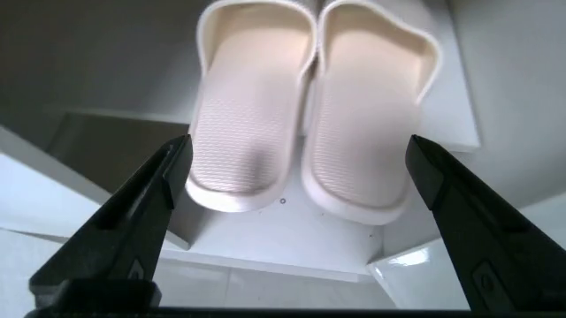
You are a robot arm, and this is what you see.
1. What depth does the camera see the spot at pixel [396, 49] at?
169 millimeters
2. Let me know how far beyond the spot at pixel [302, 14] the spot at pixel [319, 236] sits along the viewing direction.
158 millimeters
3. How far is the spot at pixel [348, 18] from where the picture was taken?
163 millimeters
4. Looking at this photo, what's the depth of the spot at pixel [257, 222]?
329 millimeters
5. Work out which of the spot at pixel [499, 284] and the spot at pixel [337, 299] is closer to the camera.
the spot at pixel [499, 284]
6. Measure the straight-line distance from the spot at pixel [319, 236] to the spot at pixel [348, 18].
231 millimeters
